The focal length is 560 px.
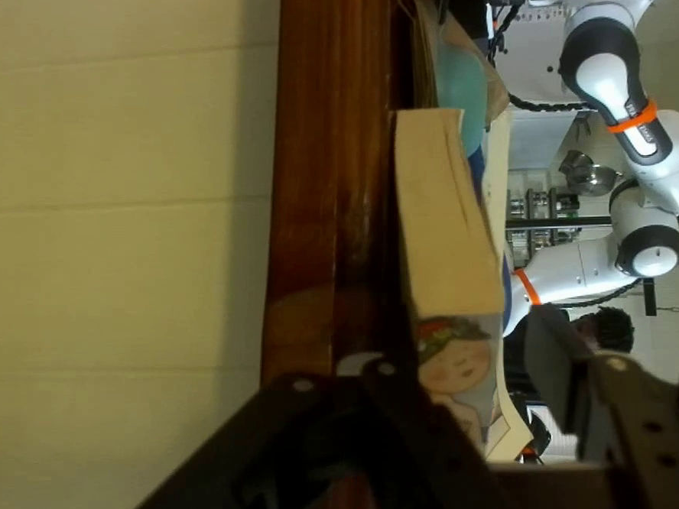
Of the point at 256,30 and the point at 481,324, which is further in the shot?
the point at 256,30

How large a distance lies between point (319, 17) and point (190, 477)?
187 mm

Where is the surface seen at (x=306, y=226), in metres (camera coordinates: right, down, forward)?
(-0.012, -0.010, 0.207)

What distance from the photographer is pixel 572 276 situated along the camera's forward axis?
1.100m

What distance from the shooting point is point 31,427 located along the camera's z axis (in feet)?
0.941

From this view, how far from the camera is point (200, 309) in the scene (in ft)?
0.938

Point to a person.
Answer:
(610, 328)

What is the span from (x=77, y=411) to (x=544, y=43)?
3.165 metres

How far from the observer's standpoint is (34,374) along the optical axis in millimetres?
294

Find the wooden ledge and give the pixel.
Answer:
(312, 216)

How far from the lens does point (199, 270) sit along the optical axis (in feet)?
0.955

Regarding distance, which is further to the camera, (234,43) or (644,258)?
(644,258)

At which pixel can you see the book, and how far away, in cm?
(456,361), 14.0 cm

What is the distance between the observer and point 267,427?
0.341 ft

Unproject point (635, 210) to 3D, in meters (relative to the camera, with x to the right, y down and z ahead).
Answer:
(0.521, -0.078, 0.962)

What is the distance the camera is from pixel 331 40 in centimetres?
22.3

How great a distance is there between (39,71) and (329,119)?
0.218 m

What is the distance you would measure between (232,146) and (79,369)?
0.138 meters

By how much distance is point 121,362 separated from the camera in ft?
0.940

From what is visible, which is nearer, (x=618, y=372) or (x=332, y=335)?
(x=618, y=372)
